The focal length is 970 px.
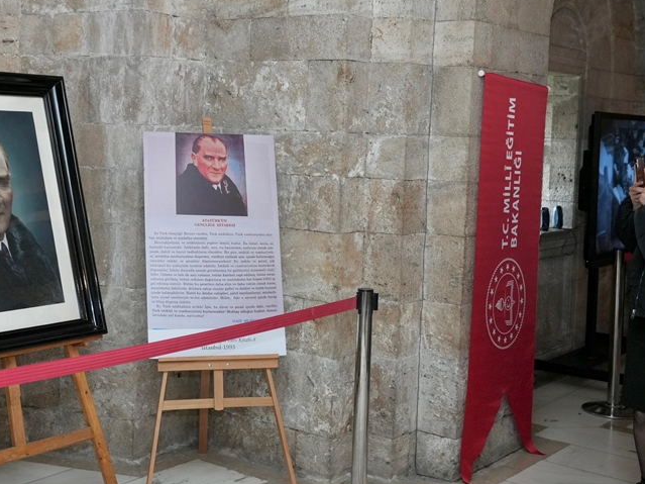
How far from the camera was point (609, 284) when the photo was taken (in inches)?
273

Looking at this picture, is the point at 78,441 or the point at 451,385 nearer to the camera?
the point at 78,441

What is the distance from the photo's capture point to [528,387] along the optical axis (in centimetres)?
472

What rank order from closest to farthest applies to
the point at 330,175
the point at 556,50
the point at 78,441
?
the point at 78,441
the point at 330,175
the point at 556,50

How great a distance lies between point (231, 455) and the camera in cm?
452

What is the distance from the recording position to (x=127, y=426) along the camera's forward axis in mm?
4308

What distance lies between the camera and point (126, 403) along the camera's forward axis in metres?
4.30

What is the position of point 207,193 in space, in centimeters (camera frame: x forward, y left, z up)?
(396, 47, 20)

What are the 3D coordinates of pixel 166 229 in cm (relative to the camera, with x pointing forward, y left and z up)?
(388, 63, 5)

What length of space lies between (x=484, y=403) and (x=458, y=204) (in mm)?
891

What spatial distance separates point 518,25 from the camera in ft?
14.4

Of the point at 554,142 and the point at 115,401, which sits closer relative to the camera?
the point at 115,401

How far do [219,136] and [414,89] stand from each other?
840 mm

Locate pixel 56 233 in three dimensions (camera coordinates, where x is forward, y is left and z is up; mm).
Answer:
(3591, 995, 29)

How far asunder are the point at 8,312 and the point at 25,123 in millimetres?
716

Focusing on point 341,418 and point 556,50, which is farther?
point 556,50

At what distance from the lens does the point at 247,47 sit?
4.33 m

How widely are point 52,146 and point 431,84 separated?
161cm

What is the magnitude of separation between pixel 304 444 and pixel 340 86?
155 centimetres

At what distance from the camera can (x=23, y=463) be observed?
429 centimetres

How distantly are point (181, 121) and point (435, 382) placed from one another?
1614 mm

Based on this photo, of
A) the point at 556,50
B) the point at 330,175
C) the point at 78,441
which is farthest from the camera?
the point at 556,50

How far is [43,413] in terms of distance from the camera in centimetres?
452
